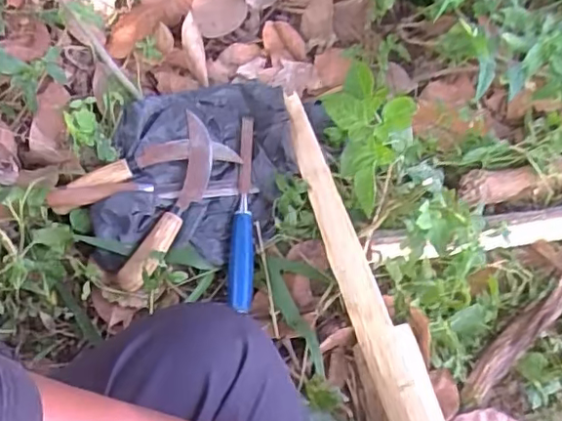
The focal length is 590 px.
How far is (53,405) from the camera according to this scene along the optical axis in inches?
9.65

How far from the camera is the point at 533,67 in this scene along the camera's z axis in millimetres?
550

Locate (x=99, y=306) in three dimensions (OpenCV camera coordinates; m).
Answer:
(-0.181, 0.095, 0.574)

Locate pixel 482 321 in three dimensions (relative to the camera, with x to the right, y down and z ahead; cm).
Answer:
(19.6, 10.9, 59.0)

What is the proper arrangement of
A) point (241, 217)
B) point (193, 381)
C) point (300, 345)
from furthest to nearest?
point (241, 217) > point (300, 345) > point (193, 381)

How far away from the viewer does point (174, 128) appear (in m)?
0.636

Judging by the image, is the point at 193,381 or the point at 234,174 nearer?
the point at 193,381

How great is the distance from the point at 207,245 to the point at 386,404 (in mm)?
233

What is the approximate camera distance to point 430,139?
0.656 metres

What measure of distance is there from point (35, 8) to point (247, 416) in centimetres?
55.7

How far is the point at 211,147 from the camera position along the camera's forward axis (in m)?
0.627

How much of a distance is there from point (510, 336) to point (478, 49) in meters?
0.267

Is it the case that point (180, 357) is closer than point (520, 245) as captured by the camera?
Yes

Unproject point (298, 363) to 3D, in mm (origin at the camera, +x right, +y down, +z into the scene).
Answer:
(16, 143, 551)

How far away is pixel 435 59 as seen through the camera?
0.751 m

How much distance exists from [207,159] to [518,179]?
1.100ft

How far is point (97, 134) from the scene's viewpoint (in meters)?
0.573

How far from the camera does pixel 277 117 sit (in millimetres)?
653

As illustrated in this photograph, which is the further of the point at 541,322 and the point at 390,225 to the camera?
the point at 390,225

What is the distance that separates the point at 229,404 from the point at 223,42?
1.705 ft

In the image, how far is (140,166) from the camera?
2.044ft

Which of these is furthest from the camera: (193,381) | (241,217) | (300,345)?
(241,217)

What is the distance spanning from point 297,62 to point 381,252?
0.263 m
